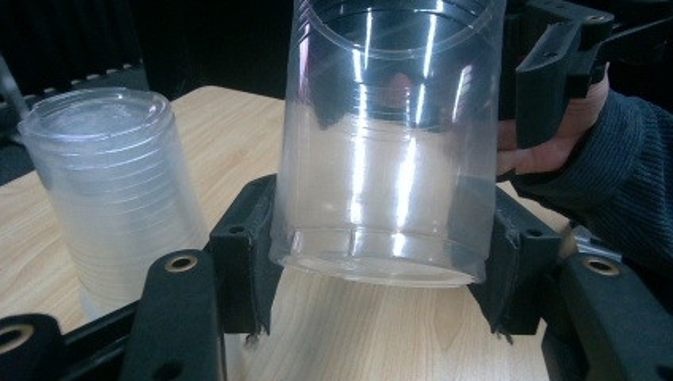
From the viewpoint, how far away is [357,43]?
0.075 m

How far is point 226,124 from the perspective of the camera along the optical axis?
524mm

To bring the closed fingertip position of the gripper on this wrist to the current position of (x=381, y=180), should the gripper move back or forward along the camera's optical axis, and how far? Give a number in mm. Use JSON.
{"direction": "back", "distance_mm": 40}

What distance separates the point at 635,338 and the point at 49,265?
37.6 cm

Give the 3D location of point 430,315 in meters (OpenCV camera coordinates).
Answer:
(0.078, 0.101, 0.278)

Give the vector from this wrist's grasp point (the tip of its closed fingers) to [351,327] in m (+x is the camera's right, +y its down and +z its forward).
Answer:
(0.002, 0.100, 0.152)

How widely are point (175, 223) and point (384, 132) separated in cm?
11.4

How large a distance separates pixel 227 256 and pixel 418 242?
40mm

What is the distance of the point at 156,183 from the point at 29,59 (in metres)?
2.271

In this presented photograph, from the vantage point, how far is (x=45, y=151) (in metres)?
0.116

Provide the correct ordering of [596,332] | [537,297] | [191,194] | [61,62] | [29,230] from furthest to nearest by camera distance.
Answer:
[61,62]
[29,230]
[191,194]
[537,297]
[596,332]

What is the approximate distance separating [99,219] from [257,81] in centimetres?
122.3

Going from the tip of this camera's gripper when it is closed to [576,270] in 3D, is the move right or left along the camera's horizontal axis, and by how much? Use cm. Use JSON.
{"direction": "right", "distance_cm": 3.6}

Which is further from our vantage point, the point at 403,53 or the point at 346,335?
the point at 346,335

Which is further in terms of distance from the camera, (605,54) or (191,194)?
(191,194)

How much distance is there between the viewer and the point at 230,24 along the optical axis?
1.183 metres

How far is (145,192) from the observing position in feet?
0.432

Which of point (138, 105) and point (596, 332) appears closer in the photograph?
point (596, 332)

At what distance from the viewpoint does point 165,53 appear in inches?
53.12

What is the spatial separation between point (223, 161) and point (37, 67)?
2.021 metres

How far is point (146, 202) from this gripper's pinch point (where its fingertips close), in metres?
0.087

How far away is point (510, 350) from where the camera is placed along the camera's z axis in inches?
10.18

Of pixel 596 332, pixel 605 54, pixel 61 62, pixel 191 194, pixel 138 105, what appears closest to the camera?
pixel 596 332

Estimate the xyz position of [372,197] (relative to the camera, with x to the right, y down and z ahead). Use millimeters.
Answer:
(8, 2, 72)

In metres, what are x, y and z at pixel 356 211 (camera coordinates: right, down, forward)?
(0.004, 0.005, 0.071)

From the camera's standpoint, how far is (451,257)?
0.235 ft

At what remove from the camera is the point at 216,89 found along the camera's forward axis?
0.631 metres
